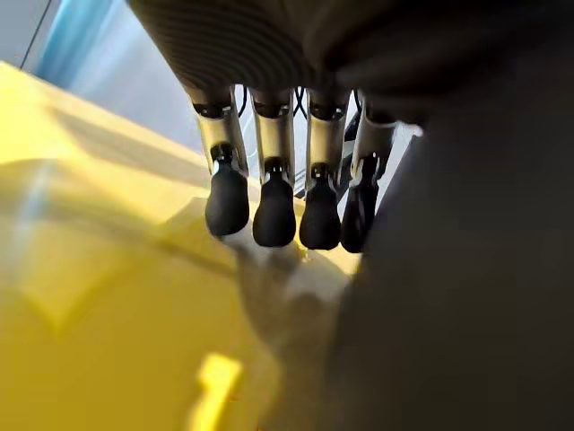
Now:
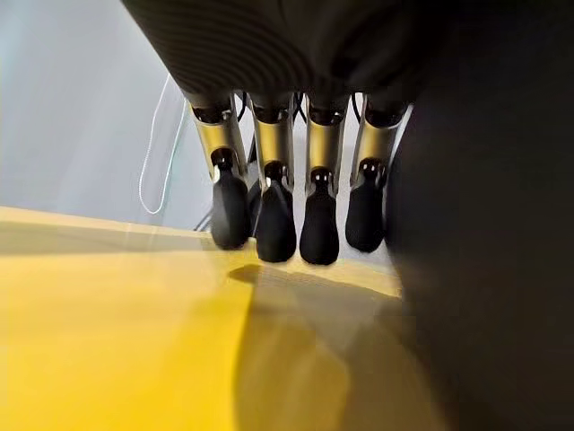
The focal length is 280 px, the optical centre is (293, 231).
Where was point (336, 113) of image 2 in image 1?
on the gripper
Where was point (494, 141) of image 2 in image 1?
on the gripper
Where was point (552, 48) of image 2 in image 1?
on the gripper
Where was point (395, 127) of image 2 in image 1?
on the gripper
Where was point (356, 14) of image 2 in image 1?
on the gripper
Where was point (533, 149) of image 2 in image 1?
on the gripper
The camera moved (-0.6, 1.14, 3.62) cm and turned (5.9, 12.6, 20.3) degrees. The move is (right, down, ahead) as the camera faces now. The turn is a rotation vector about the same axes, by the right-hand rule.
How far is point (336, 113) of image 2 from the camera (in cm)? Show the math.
Same point in image 1: it moves with the camera, so can't triangulate
Estimated depth ≈ 10.4 cm
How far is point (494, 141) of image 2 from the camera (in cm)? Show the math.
Same point in image 1: it moves with the camera, so can't triangulate
Estimated depth ≈ 6.1 cm
